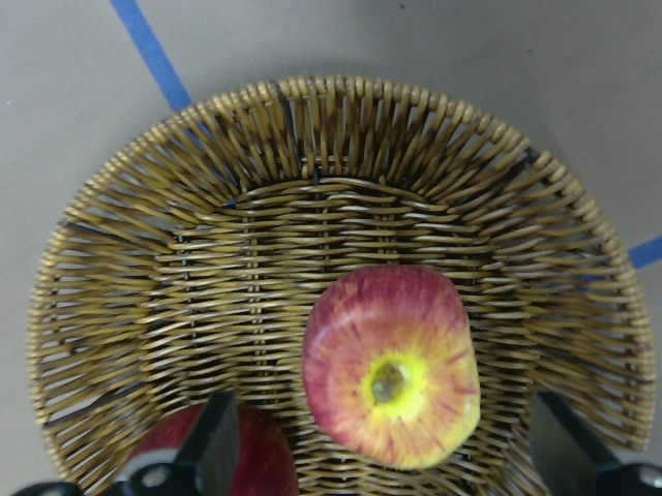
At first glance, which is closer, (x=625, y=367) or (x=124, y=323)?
(x=625, y=367)

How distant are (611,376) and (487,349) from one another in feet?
0.178

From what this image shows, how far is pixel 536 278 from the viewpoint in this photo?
215mm

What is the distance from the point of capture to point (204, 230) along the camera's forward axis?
0.223 metres

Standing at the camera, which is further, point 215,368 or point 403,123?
point 215,368

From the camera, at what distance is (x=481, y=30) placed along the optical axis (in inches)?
7.87

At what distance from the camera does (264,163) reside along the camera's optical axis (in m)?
0.206

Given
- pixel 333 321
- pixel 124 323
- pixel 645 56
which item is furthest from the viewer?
pixel 124 323

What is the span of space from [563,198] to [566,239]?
0.069 feet

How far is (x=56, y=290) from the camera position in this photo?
0.659 feet

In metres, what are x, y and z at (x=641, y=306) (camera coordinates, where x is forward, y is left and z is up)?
(0.190, -0.119, -0.023)

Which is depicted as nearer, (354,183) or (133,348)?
(354,183)

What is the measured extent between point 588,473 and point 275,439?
0.146m

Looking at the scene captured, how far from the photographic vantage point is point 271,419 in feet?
0.765

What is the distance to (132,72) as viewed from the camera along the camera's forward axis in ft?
0.704

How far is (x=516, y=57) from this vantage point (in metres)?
0.202

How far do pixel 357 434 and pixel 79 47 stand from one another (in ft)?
0.661

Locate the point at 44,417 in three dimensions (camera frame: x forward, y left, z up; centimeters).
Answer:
(20.7, 12.7, -7.3)

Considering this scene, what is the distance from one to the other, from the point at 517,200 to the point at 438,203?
0.034 metres

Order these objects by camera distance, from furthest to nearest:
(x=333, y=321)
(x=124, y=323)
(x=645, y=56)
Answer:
(x=124, y=323) > (x=645, y=56) > (x=333, y=321)

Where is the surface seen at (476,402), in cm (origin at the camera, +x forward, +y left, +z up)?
(16.7, -4.7, -5.4)

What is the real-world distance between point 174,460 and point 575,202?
15.5cm

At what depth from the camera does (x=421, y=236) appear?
0.720 ft
